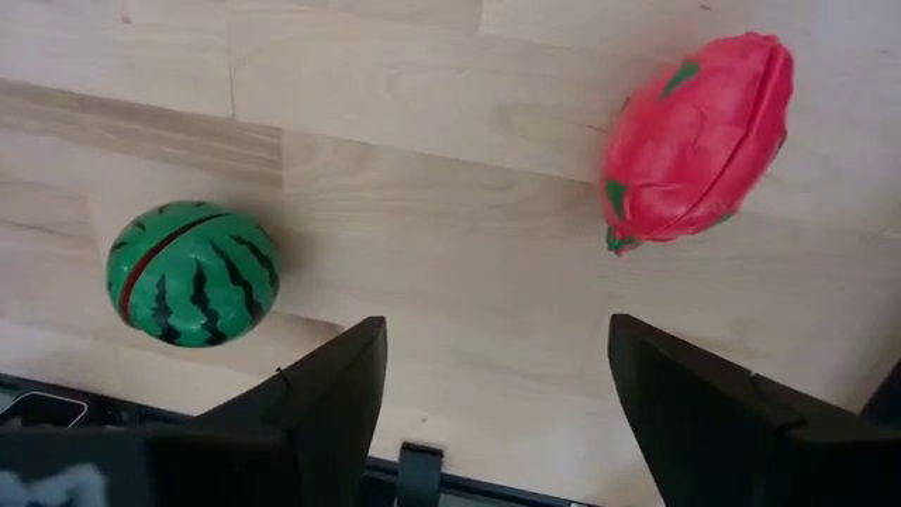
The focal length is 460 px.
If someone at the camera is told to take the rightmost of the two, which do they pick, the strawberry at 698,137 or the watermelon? The strawberry
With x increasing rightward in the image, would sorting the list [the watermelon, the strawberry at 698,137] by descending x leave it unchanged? No
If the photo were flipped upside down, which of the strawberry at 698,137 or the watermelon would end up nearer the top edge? The watermelon
